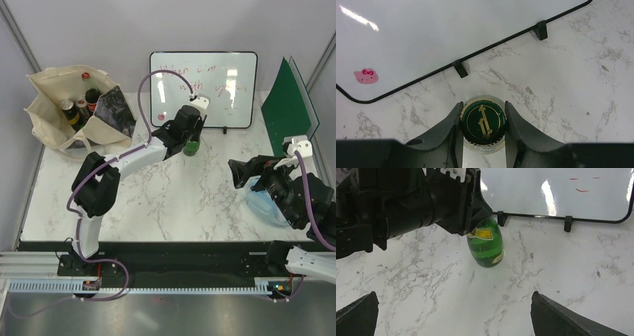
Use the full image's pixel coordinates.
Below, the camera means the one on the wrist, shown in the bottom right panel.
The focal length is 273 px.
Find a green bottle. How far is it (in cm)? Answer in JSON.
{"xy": [487, 245], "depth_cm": 50.0}
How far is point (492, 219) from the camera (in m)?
0.486
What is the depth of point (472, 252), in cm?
53.4
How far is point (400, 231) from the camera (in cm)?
32.6
